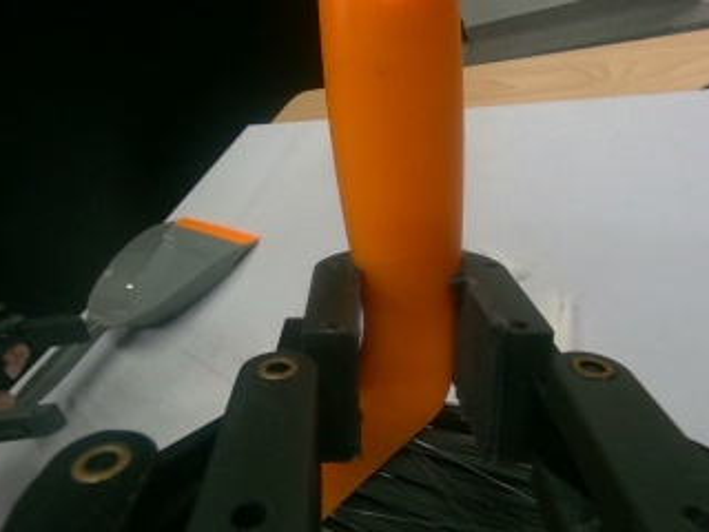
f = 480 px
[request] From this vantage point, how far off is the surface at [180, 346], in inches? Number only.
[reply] 16.7
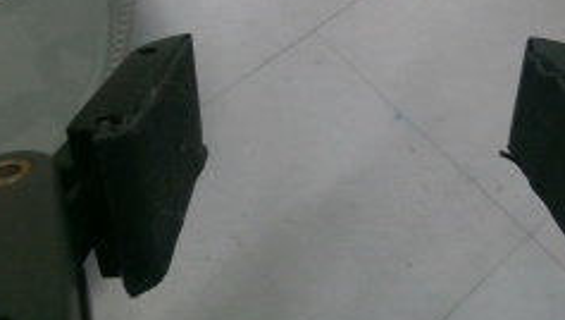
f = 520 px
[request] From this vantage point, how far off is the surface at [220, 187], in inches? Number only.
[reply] 6.0
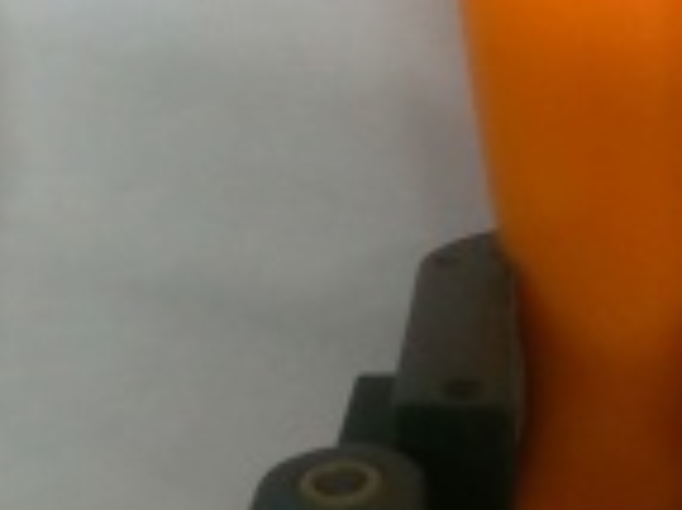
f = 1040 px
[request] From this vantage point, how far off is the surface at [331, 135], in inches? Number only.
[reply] 4.5
